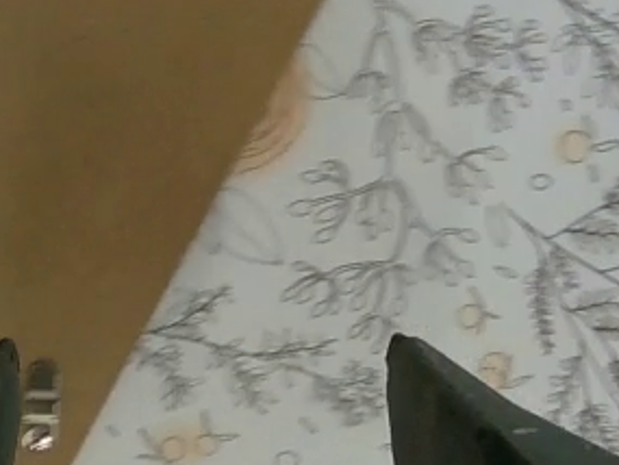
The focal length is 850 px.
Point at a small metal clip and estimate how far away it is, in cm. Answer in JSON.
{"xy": [42, 376], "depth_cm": 21.1}
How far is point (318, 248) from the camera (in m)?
0.223
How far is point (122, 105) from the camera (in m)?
0.206
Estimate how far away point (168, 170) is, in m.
0.210
